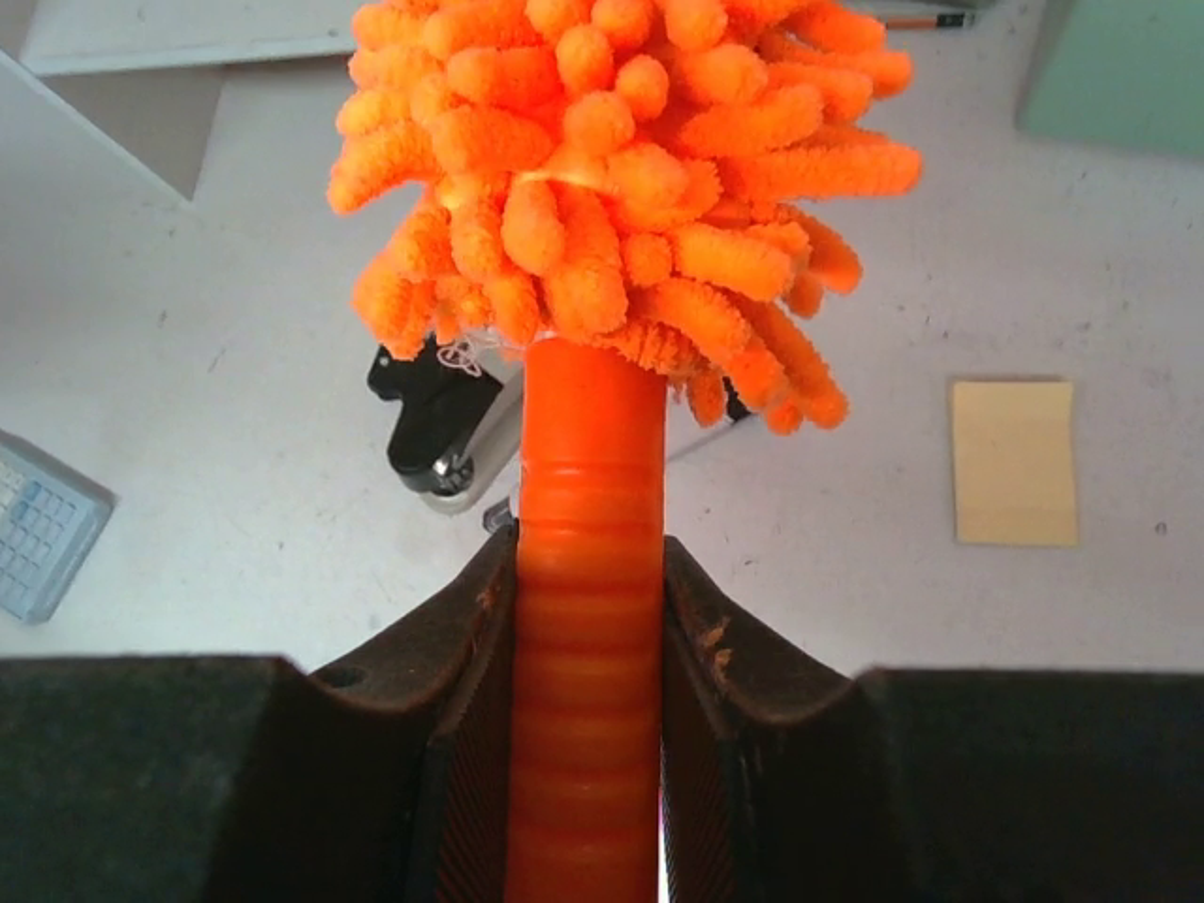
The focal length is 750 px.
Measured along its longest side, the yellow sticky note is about 7.5 centimeters.
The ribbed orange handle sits 11.5 centimeters from the camera.
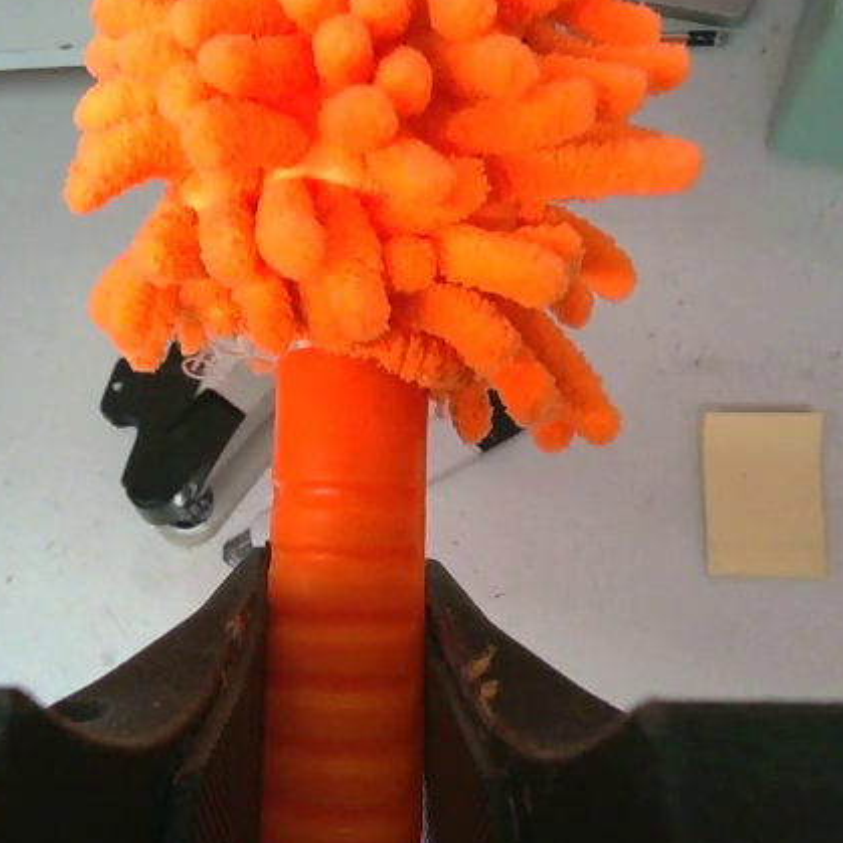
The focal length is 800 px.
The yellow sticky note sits 36.3 centimeters from the camera.
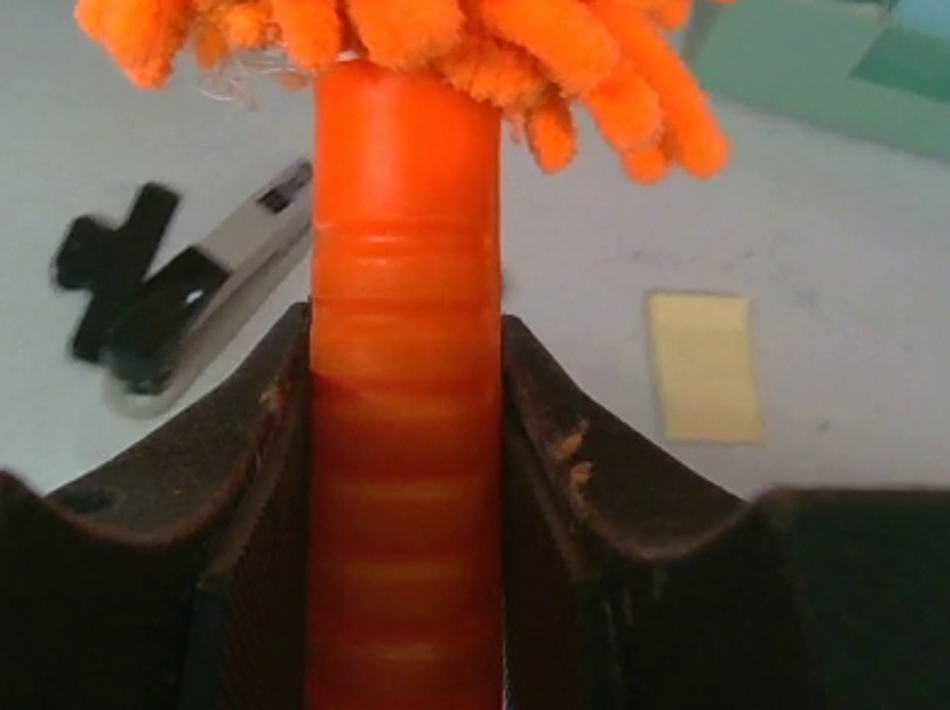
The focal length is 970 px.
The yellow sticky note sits 50.0 centimeters from the camera.
